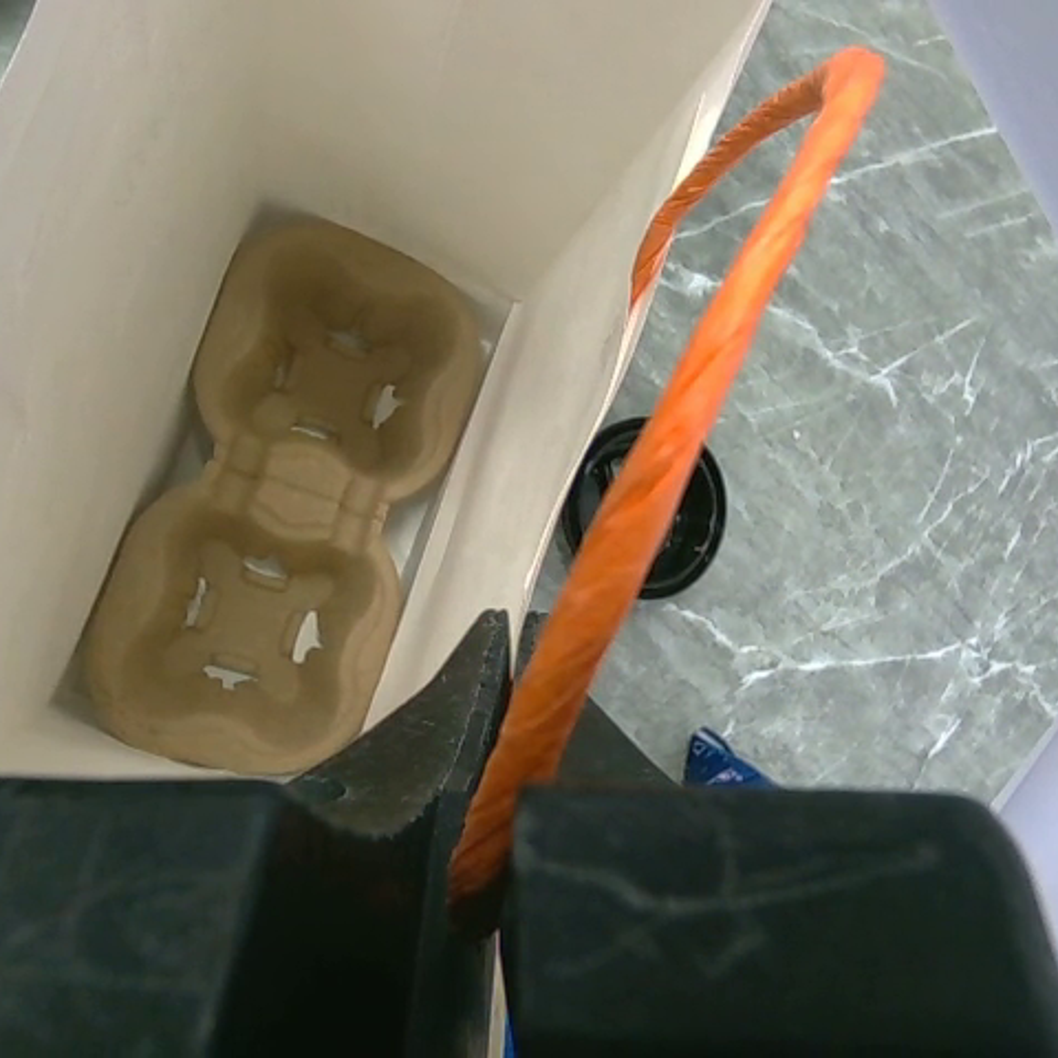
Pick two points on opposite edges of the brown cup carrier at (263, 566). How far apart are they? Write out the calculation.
True size ~ 19.2 cm
Edges: (195, 761), (377, 245)
Size in the image = sqrt((377 - 195)**2 + (761 - 245)**2) = 547 px
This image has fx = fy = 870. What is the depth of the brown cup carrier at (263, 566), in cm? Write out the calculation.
Distance = focal length * true size / size in the image = 870 * 19.2 / 547 = 30.5 cm
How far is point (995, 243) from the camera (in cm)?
56.6
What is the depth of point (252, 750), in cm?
29.1
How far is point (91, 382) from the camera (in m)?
0.230
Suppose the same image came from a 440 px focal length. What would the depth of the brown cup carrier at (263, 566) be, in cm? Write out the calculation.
Distance = focal length * true size / size in the image = 440 * 19.2 / 547 = 15.4 cm
